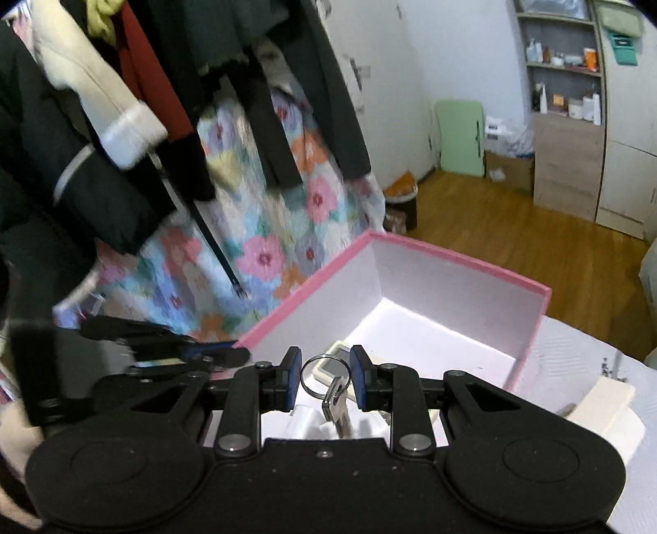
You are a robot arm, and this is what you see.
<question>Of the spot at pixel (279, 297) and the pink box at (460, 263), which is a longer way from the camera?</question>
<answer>spot at pixel (279, 297)</answer>
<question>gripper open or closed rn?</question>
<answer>It's mostly closed, with the fingertips pinching a key ring.</answer>
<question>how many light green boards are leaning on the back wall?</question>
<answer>just one</answer>
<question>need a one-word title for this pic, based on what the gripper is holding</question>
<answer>Keys</answer>
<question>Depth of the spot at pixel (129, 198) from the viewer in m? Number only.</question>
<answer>0.443</answer>
